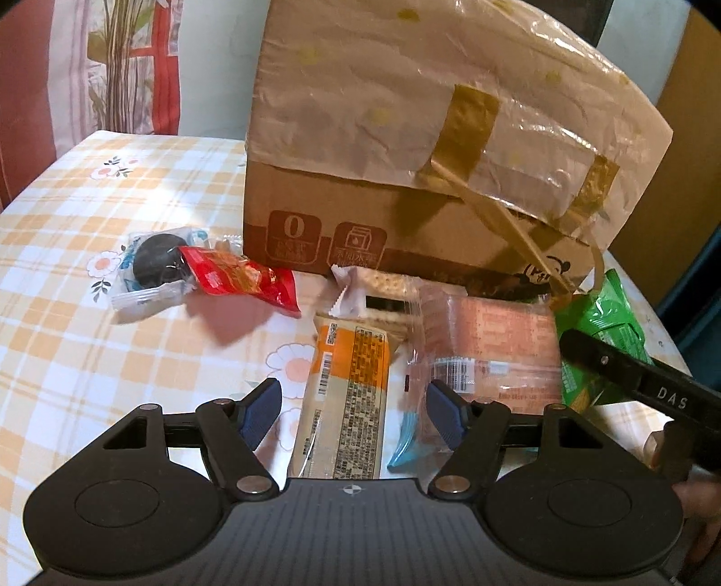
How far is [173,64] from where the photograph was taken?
0.511 m

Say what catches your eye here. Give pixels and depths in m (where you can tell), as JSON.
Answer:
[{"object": "red packet", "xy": [239, 280], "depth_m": 0.193}, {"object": "big taped cardboard box", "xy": [428, 149], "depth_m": 0.173}, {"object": "clear wrapper", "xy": [153, 266]}, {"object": "checked tablecloth", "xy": [90, 343], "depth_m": 0.165}]

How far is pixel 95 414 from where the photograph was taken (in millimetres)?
139

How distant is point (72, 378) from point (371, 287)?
205 mm

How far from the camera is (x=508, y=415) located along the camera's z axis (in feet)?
0.291

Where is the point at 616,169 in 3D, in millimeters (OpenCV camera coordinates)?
(186, -97, 169)

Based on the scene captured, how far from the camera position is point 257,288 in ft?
0.664

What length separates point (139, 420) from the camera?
79 millimetres

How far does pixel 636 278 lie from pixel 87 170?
107.5cm

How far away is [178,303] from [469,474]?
20.3 centimetres

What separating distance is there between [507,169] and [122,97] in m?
0.646

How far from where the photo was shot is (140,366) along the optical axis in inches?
6.58

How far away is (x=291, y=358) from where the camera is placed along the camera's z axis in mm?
199

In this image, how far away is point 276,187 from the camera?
19.4 centimetres

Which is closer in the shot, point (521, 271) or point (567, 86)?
point (567, 86)

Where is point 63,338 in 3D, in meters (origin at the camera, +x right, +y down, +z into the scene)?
(-0.189, 0.021, 0.159)

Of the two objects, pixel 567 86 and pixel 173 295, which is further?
pixel 173 295

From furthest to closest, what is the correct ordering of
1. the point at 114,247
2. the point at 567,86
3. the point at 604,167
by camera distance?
the point at 114,247, the point at 604,167, the point at 567,86
